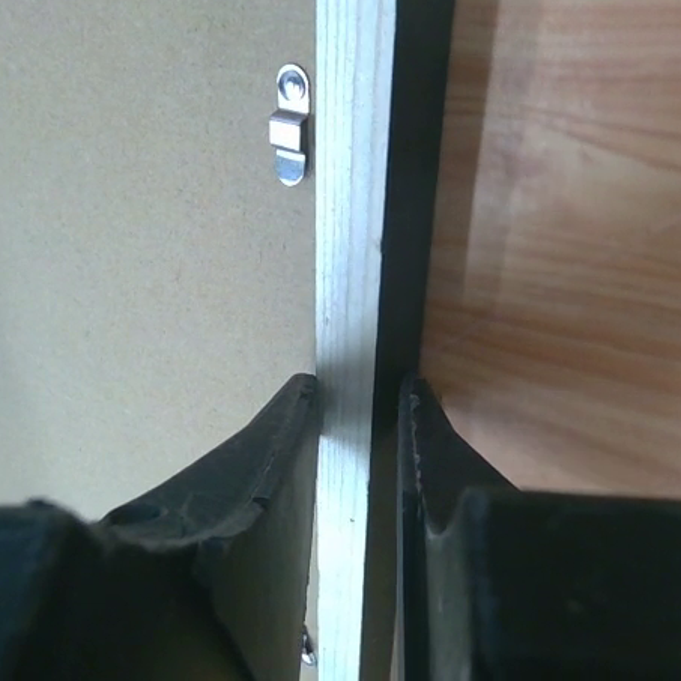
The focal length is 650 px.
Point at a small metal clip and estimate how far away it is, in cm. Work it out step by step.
Location: (290, 118)
Opposite edges: (287, 185), (291, 65)
Span in the image = √((291 − 287)² + (185 − 65)²) = 120 px
Real span ≈ 2.5 cm
Distance from the camera = focal length × real span / span in the image = 650 × 2.5 / 120 = 13.5 cm
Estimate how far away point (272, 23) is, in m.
0.130
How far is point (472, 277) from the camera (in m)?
0.134
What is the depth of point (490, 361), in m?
0.141
